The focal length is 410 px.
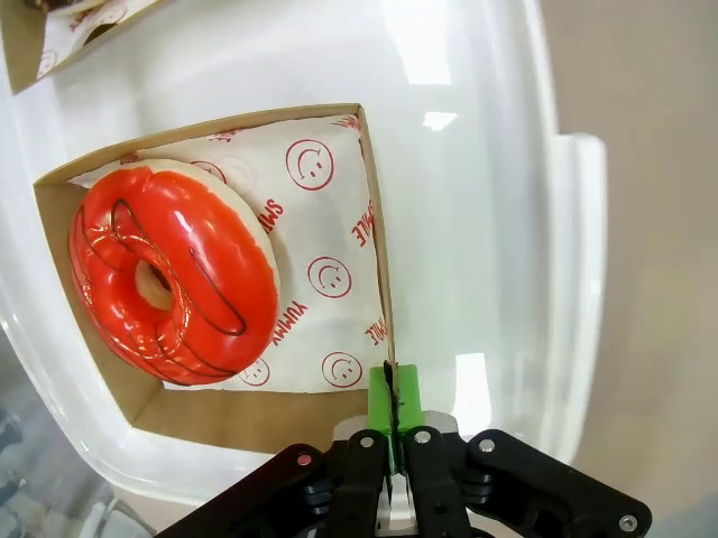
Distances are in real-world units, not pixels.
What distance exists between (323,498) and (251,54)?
14.6 centimetres

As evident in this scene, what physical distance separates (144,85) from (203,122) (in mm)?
40

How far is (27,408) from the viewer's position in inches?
8.41

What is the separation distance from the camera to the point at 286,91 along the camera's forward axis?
5.30 inches

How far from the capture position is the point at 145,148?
5.41 inches

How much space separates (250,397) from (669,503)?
34.7 cm

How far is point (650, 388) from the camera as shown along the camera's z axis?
7.09 inches

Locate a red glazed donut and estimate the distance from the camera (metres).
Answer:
(175, 275), 0.131 metres

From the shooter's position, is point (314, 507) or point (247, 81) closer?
point (314, 507)

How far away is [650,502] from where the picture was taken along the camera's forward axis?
22.9 cm

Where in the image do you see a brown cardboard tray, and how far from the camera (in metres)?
(375, 258), 0.155 metres

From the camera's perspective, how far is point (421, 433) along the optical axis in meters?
0.107

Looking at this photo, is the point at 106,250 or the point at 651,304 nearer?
the point at 106,250

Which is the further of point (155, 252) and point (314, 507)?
point (155, 252)

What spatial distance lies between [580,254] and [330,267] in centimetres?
9.4

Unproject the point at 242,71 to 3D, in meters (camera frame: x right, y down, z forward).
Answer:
(-0.042, -0.075, 0.133)

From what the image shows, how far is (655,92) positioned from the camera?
0.399ft

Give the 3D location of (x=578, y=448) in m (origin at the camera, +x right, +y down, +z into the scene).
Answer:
(0.131, 0.104, 0.202)

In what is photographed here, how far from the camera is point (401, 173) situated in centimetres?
14.2
